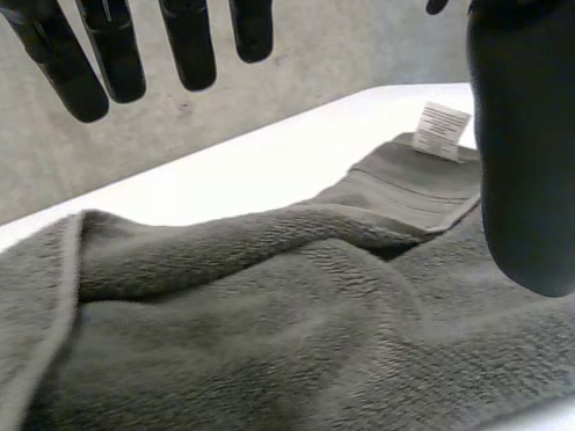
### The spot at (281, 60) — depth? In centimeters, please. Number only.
81.4

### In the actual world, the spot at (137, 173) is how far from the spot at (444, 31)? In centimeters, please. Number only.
80.8

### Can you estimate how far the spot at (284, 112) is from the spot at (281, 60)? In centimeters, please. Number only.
9.3

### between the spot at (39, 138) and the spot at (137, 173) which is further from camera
spot at (137, 173)

